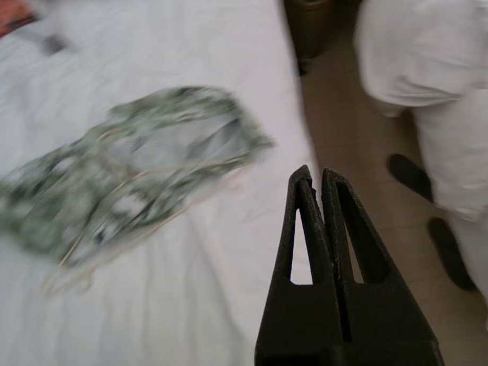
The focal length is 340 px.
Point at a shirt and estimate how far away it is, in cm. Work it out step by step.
Position in the image: (113, 169)
Edge pixels: (14, 240), (244, 108)
Size in the image = √((244 − 14)² + (240 − 108)²) = 265 px
Actual size ≈ 46.2 cm
Depth = focal length × actual size ÷ size in the image = 340 × 46.2 ÷ 265 = 59.3 cm
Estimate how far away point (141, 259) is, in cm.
57.3
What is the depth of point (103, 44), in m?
0.822
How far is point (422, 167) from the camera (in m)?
1.380
